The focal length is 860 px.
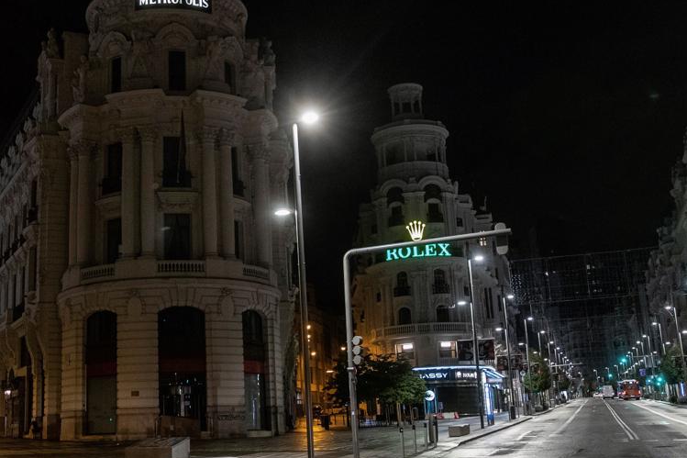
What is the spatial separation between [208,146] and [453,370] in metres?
38.6

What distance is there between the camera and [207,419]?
43.6 metres

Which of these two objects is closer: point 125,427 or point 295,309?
point 125,427

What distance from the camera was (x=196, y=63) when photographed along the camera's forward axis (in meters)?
47.3

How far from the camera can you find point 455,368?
76.7 m

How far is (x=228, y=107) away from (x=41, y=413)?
68.1 ft

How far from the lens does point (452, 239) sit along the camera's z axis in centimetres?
2540

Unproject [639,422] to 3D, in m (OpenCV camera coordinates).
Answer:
(16.37, 10.75, 50.01)

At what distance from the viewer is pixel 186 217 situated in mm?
46264

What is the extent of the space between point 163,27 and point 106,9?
166 inches

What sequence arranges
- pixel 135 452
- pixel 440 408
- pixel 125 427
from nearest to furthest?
pixel 135 452
pixel 125 427
pixel 440 408

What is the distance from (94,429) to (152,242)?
10.2 metres

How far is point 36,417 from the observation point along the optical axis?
49313mm

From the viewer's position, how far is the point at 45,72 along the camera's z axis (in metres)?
52.0

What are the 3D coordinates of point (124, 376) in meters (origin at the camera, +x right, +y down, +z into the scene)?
(-11.18, 7.52, 43.30)

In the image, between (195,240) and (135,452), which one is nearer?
(135,452)

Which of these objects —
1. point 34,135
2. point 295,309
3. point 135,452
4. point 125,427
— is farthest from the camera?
point 295,309

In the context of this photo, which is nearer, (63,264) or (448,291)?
(63,264)

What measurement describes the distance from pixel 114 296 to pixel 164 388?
540 cm

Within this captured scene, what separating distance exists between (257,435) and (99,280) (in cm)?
1153

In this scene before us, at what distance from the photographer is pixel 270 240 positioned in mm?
48885

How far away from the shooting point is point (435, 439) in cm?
3441

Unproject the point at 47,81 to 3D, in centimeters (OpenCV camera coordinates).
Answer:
(-1833, -914, 5174)
